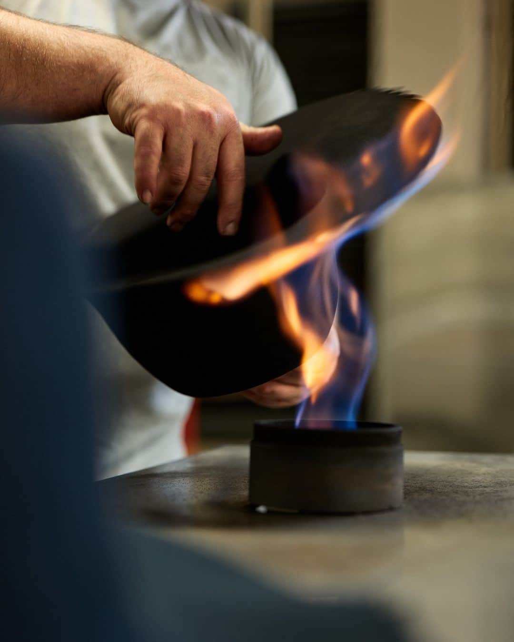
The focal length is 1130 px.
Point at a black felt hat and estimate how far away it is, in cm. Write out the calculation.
Position in the image: (200, 247)
Opposite edges: (131, 352), (416, 97)
Size in pixels = sqrt((416 - 131)^2 + (352 - 97)^2) = 382 px
True size ≈ 30.8 cm
Depth = focal length * true size / size in pixels = 1130 * 30.8 / 382 = 91.1 cm
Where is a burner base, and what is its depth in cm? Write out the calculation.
Position in the image: (326, 466)
Opposite edges: (250, 465), (403, 469)
Size in pixels = sqrt((403 - 250)^2 + (469 - 465)^2) = 153 px
True size ≈ 11.4 cm
Depth = focal length * true size / size in pixels = 1130 * 11.4 / 153 = 84.2 cm
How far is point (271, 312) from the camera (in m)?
0.884
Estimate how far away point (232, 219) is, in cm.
92.0
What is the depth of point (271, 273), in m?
0.872
